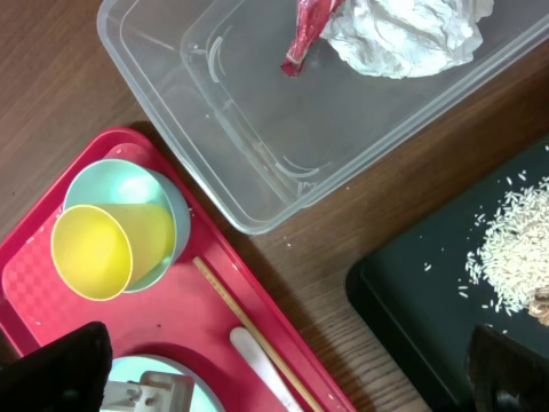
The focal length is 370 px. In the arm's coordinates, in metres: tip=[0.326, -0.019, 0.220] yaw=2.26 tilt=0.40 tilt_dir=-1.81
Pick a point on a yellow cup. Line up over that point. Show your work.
Yellow cup: at (112, 240)
Going straight down, the gripper lands at: (355, 216)
Gap right in the picture ~ -0.194 m
Gap up in the picture ~ -0.019 m
Picture right, in the arm's axes = (cos(yaw), sin(yaw)) = (cos(2.26), sin(2.26)) = (-0.636, 0.772)
Picture up, in the arm's axes = (-sin(yaw), cos(yaw)) = (-0.772, -0.636)
Move = gap right * picture right + gap up * picture up = -0.194 * (-0.636, 0.772) + (-0.019) * (-0.772, -0.636) = (0.138, -0.138) m
Target = tip + move = (0.326, -0.019) + (0.138, -0.138) = (0.464, -0.157) m
Length of the move = sqrt(0.138**2 + (-0.138)**2) = 0.195 m
Lined up to begin with (within 0.02 m)? 0.195 >= 0.02, so no
